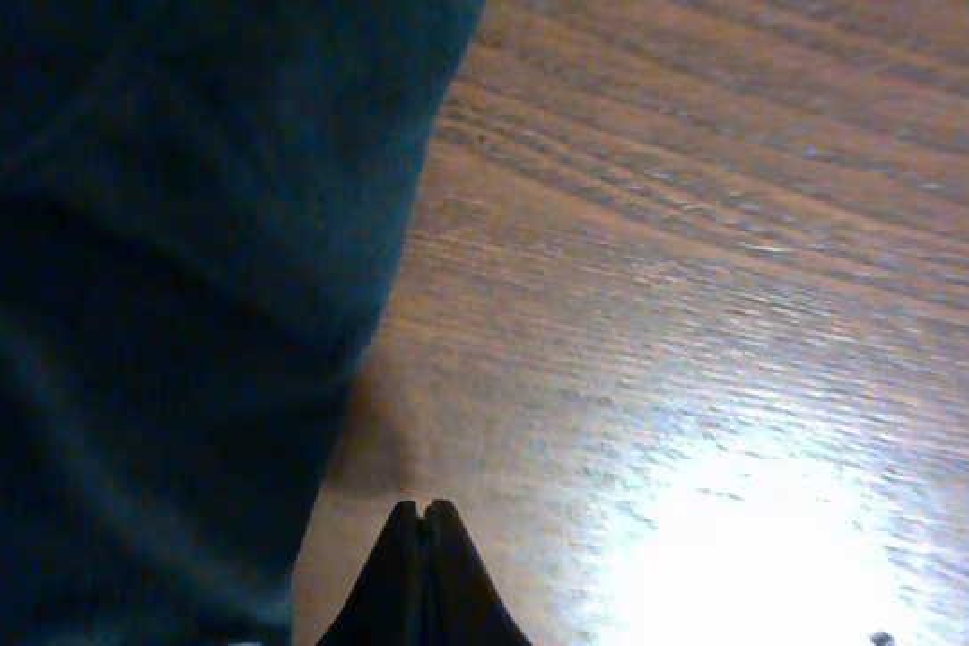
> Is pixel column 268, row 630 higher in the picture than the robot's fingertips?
No.
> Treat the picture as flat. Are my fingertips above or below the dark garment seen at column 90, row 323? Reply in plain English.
The fingertips appear below the dark garment seen at column 90, row 323 in the picture.
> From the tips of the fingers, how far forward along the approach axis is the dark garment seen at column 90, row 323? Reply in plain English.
About 1.1 cm along the axis.
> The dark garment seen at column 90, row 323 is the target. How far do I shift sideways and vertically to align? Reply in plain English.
5.3 cm to the left and 3.2 cm up, roughly.
